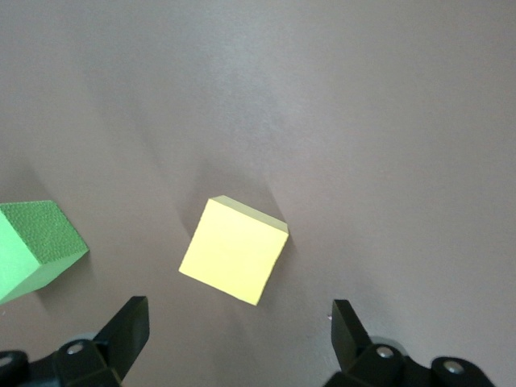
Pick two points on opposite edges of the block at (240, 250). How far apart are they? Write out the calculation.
Physical size ≈ 6.2 cm
Endpoints: (196, 231), (272, 265)
Size in the image = √((272 − 196)² + (265 − 231)²) = 83 px
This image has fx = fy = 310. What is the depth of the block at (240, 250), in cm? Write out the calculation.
Depth = focal length × physical size / size in the image = 310 × 6.2 / 83 = 23.2 cm
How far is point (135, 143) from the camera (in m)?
0.293
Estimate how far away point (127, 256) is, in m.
0.298
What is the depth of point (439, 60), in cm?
27.0
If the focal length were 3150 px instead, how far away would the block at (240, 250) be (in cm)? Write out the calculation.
Depth = focal length × physical size / size in the image = 3150 × 6.2 / 83 = 235.3 cm
